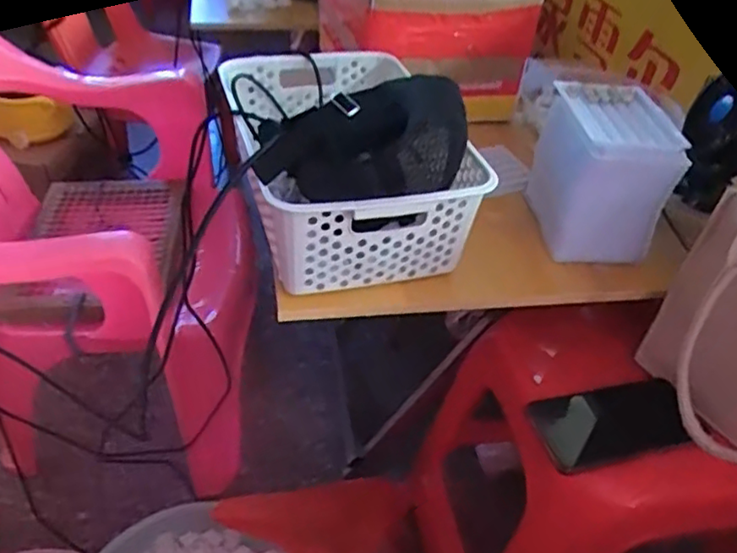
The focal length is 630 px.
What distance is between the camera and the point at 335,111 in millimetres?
576

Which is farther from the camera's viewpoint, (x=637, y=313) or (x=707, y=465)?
(x=637, y=313)

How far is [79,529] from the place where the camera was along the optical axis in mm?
1170

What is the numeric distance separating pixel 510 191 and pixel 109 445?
85.3 cm

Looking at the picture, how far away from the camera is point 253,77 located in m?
1.05

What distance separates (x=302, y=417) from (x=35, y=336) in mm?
622

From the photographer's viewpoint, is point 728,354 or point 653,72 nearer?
point 728,354

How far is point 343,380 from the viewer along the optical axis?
1.51 metres

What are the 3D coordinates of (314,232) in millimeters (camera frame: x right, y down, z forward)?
(-53, -43, 613)

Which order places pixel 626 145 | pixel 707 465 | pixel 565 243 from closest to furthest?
pixel 707 465 < pixel 626 145 < pixel 565 243

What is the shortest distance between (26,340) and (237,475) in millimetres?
505

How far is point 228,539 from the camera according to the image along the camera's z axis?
3.420 feet

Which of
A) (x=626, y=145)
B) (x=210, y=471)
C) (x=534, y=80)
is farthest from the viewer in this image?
(x=210, y=471)

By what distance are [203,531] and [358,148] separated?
0.75 metres

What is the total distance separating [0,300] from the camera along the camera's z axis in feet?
3.50

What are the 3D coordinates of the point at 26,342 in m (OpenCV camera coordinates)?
(-0.567, 0.110, 1.038)

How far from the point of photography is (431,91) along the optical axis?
66.3 cm

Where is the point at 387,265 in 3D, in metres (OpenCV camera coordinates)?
(0.020, -0.011, 0.667)

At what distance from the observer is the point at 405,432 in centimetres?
119.2

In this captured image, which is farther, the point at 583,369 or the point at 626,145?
the point at 583,369

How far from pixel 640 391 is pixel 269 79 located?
777 millimetres

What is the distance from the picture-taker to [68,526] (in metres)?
1.16

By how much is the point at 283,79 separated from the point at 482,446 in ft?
2.61
